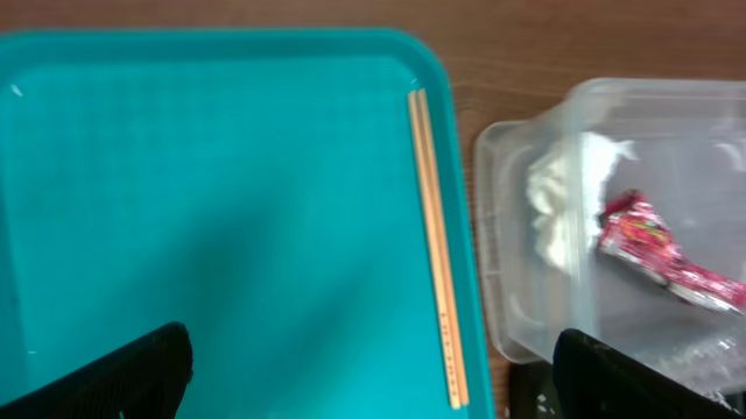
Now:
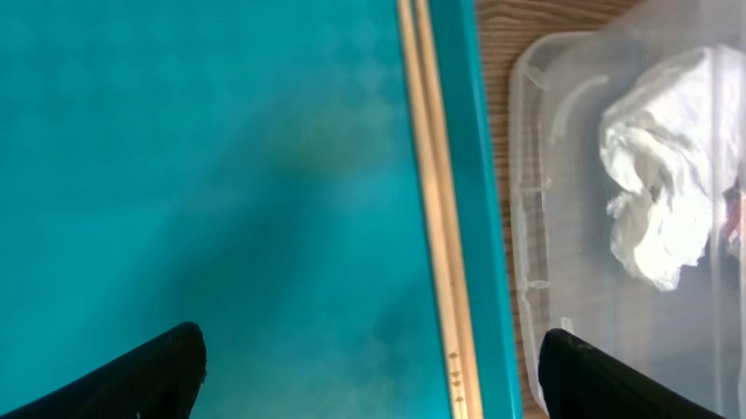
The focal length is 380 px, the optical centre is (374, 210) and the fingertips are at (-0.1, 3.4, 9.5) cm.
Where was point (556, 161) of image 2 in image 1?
[502, 196]
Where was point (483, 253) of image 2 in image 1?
[461, 251]
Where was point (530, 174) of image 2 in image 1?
[487, 203]
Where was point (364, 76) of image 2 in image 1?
[387, 144]
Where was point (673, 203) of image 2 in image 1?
[569, 221]
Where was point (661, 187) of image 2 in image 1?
[562, 212]
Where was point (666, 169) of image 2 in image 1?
[564, 201]
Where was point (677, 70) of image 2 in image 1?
[569, 145]
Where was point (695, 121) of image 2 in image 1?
[578, 175]
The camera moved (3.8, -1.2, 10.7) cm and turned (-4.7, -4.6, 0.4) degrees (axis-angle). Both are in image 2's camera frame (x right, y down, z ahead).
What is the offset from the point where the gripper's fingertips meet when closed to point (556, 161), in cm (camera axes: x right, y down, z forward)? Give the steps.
Match in image 1: (502, 196)
Lens distortion: small
Without the rotation = (502, 196) rotated by (4.7, 4.6, -0.4) degrees = (538, 163)
Parallax in x = 538 - 556 = -18 px
Pixels from centre = 538 - 374 = 164 px
Depth = (focal length * move right - pixels from centre * move ahead) / parallax = (380 * 3.8 - 164 * 10.7) / (-18) = (1444 - 1754.8) / (-18) = -310.8 / (-18) = 17.3 cm
Right of the camera = (x - centre x) * depth / focal length = (556 - 374) * 17.3 / 380 = 8.3 cm
Down from the camera = (y - centre y) * depth / focal length = (161 - 210) * 17.3 / 380 = -2.2 cm
From the fingertips = (right, down, depth) - fingertips = (8.3, -2.2, 17.3) - (-0.1, 3.4, 9.5) = (8.4, -5.6, 7.8) cm
Would closing now pinch that exact spot? no
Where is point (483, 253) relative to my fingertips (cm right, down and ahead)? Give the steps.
Match in image 1: (461, 251)
Lens distortion: small
Without the rotation = (461, 251) rotated by (4.7, 4.6, -0.4) degrees = (493, 219)
Parallax in y = 219 - 253 = -34 px
Pixels from centre = 219 - 210 = 9 px
Depth = (focal length * move down - pixels from centre * move ahead) / parallax = (380 * (-1.2) - 9 * 10.7) / (-34) = (-456 - 96.3) / (-34) = -552.3 / (-34) = 16.2 cm
Right of the camera = (x - centre x) * depth / focal length = (483 - 374) * 16.2 / 380 = 4.6 cm
Down from the camera = (y - centre y) * depth / focal length = (253 - 210) * 16.2 / 380 = 1.8 cm
From the fingertips = (right, down, depth) - fingertips = (4.6, 1.8, 16.2) - (-0.1, 3.4, 9.5) = (4.7, -1.6, 6.7) cm
Would closing now pinch that exact spot? no
